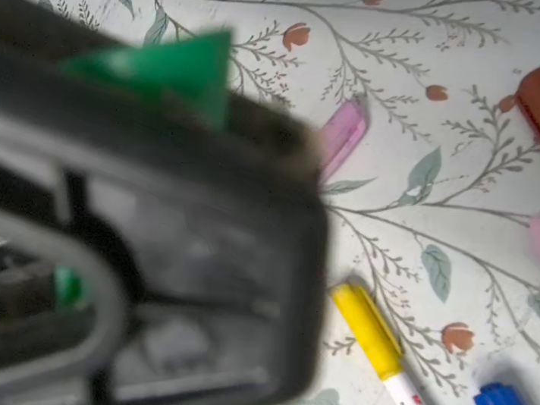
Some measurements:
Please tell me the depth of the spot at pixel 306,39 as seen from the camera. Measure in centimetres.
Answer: 30.0 centimetres
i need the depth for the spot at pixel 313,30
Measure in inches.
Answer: 11.8 inches
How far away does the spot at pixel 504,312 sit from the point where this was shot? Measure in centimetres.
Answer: 23.7 centimetres
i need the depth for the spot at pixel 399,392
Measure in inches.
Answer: 9.1 inches
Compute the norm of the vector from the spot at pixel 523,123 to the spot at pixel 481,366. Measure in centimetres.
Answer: 9.8 centimetres
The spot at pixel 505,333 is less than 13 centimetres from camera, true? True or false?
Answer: false
